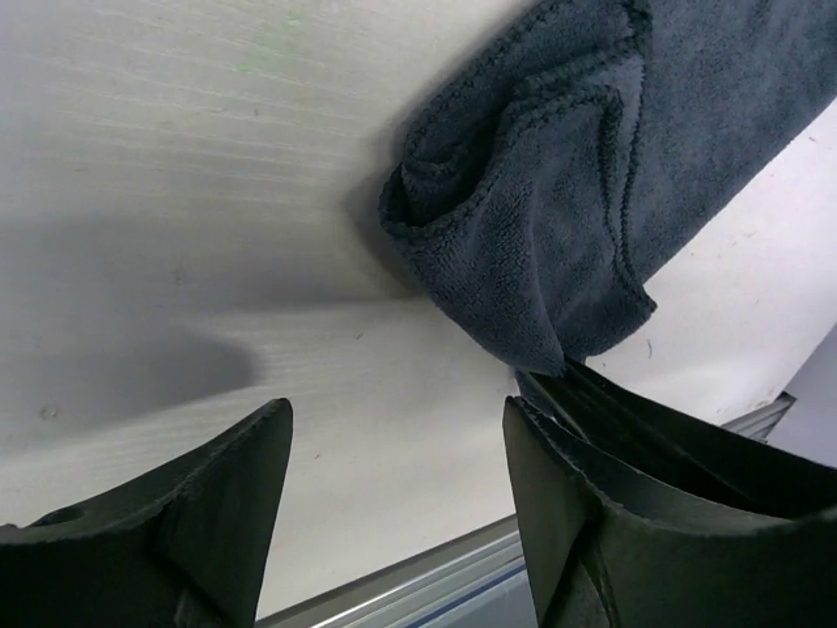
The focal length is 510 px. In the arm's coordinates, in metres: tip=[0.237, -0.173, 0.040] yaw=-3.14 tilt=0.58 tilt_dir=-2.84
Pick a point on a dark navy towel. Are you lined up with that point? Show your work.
Dark navy towel: pixel (582, 149)
Where the gripper would land: (351, 341)
Offset right in the picture ≈ 0.076 m
Offset up in the picture ≈ 0.055 m
Picture right, in the arm's axes = (cos(yaw), sin(yaw)) = (cos(-3.14), sin(-3.14)) = (-1.000, -0.002)
Picture up, in the arm's axes = (-sin(yaw), cos(yaw)) = (0.002, -1.000)
Move = offset right * picture right + offset up * picture up = 0.076 * (-1.000, -0.002) + 0.055 * (0.002, -1.000) = (-0.076, -0.055) m
Target = tip + move = (0.237, -0.173) + (-0.076, -0.055) = (0.161, -0.228) m
Length of the move = sqrt((-0.076)^2 + (-0.055)^2) = 0.094 m
Lined up (within 0.02 m)? 0.094 >= 0.02, so no
